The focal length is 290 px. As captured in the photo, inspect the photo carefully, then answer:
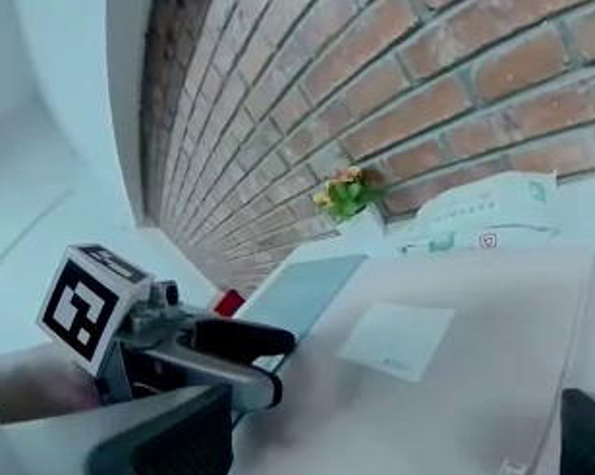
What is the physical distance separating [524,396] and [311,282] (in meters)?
0.317

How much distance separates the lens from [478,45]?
0.242 m

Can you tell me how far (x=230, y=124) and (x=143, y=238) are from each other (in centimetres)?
245.2

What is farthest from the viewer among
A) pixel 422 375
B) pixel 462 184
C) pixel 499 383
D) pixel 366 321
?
pixel 462 184

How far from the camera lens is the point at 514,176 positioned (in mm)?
263

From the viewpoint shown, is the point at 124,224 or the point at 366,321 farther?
the point at 124,224

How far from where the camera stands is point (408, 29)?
28.9 cm

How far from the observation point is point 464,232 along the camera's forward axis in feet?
0.872

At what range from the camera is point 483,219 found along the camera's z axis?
257 mm

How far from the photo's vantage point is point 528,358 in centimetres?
10.7

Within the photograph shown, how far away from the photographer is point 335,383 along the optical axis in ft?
0.631

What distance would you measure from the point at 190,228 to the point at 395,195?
5.143ft

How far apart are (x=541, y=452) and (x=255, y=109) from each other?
2.160ft

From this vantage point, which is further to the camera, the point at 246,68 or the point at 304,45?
the point at 246,68

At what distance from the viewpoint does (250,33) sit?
0.473 metres

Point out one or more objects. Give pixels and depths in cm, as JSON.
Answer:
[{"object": "tan folder", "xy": [395, 425], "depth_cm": 10.7}]

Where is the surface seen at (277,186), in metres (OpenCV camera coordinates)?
(-0.052, -0.127, 0.746)

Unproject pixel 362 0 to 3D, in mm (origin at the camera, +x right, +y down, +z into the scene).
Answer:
(59, -294, 305)
